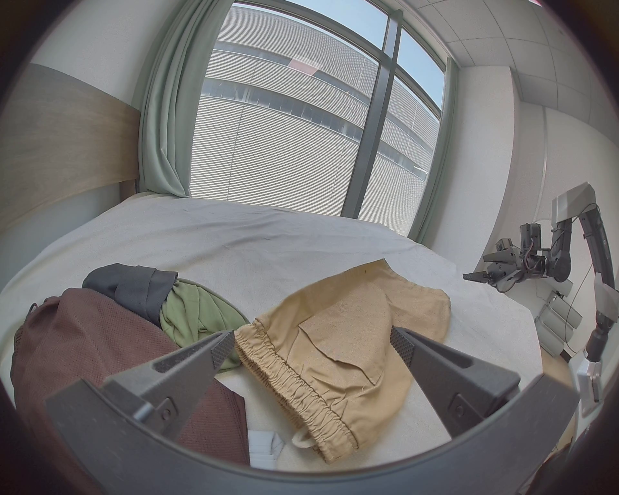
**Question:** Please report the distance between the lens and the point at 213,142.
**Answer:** 84.4 centimeters.

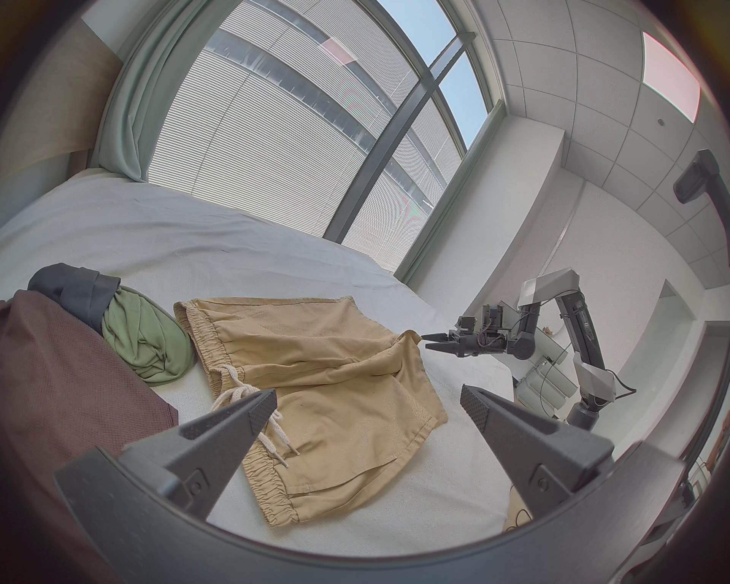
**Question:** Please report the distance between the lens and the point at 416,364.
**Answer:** 45.3 centimeters.

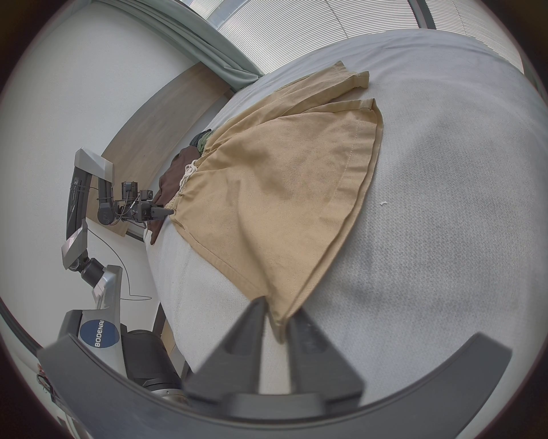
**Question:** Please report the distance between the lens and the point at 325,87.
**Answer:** 16.1 centimeters.

